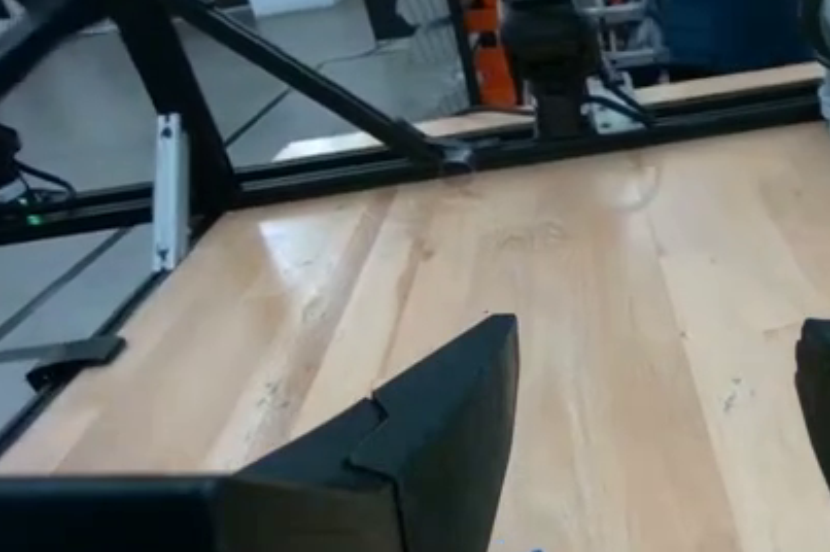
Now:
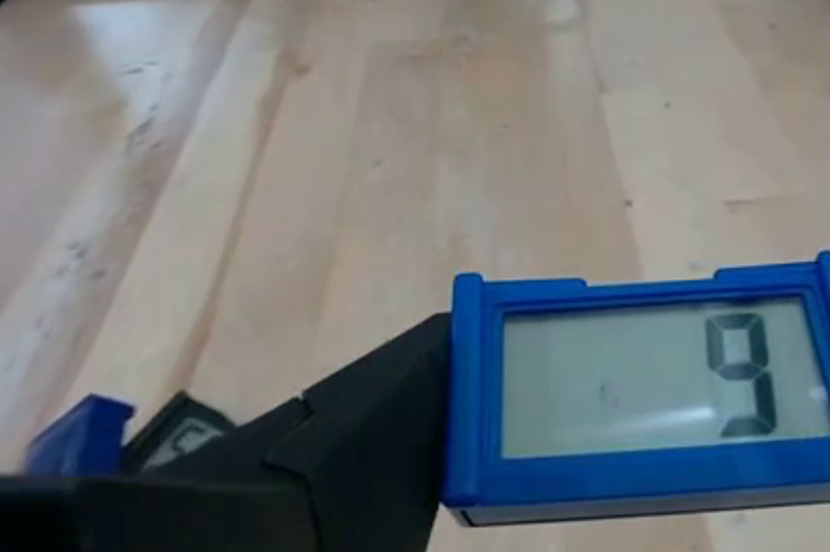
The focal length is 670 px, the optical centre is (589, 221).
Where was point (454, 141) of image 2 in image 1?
[545, 298]
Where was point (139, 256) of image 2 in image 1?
[313, 391]
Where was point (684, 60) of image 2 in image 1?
[727, 227]
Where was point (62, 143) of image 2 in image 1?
[257, 316]
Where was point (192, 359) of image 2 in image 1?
hidden
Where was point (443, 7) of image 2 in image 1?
[535, 201]
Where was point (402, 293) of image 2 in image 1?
hidden
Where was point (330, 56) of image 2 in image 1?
[450, 243]
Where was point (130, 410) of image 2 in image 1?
hidden
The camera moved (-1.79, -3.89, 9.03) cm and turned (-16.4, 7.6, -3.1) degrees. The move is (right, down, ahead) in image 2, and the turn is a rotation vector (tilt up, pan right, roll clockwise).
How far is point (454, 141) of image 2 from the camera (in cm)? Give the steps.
Same point in image 1: (545, 298)
Lens distortion: small
Corrected for the turn = (545, 298) rotated by (16.4, -7.6, 3.1) degrees = (454, 99)
Parallax in y = 99 - 141 = -42 px
Pixels from centre = 99 - 221 = -122 px
Depth = (focal length * move down - pixels from centre * move ahead) / parallax = (670 * (-3.89) - (-122) * 9.03) / (-42) = (-2606.3 - (-1101.66)) / (-42) = -1504.64 / (-42) = 35.8 cm
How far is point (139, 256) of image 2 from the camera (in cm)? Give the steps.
Same point in image 1: (313, 391)
Lens distortion: small
Corrected for the turn = (313, 391) rotated by (16.4, -7.6, 3.1) degrees = (208, 182)
Parallax in y = 182 - 256 = -74 px
Pixels from centre = 182 - 221 = -39 px
Depth = (focal length * move down - pixels from centre * move ahead) / parallax = (670 * (-3.89) - (-39) * 9.03) / (-74) = (-2606.3 - (-352.17)) / (-74) = -2254.13 / (-74) = 30.5 cm
